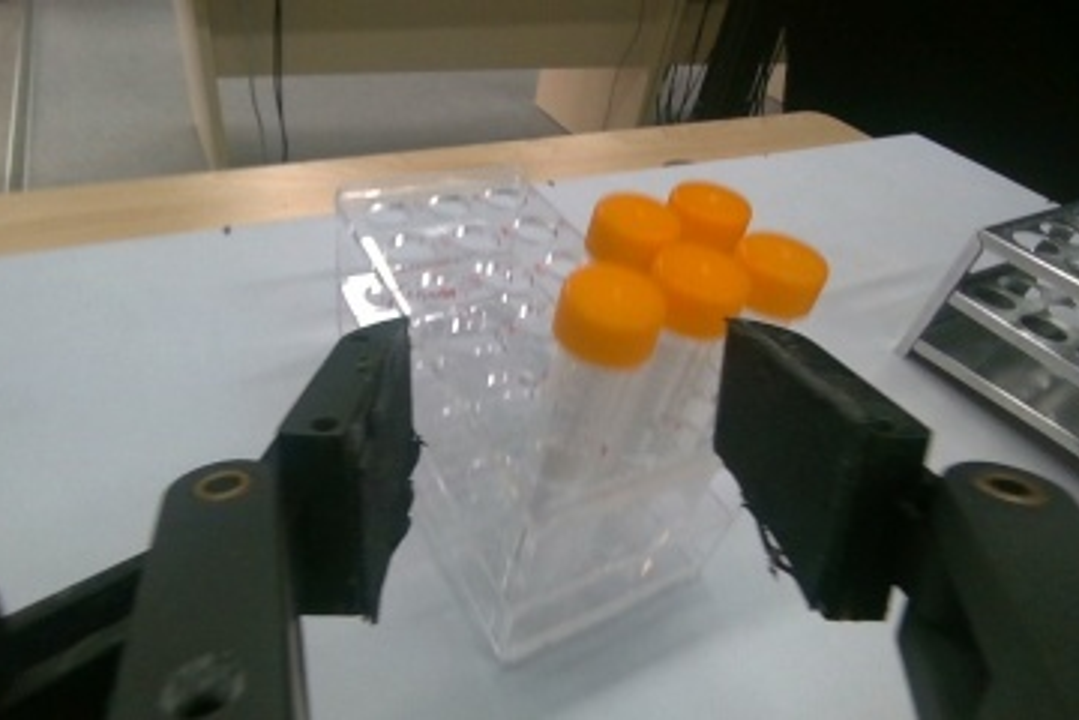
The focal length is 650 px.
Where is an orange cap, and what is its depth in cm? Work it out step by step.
Position in the image: (609, 316)
Opposite edges: (557, 302), (659, 328)
Span in the image = √((659 − 557)² + (328 − 302)²) = 105 px
Physical span ≈ 2.1 cm
Distance from the camera = focal length × physical span ÷ span in the image = 650 × 2.1 ÷ 105 = 13.0 cm
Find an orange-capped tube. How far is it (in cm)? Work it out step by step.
Position in the image: (714, 211)
Opposite edges: (670, 204), (746, 223)
Span in the image = √((746 − 670)² + (223 − 204)²) = 78 px
Physical span ≈ 1.9 cm
Distance from the camera = focal length × physical span ÷ span in the image = 650 × 1.9 ÷ 78 = 15.8 cm
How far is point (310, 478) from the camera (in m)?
0.073
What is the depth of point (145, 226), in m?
0.364
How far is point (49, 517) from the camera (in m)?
0.205
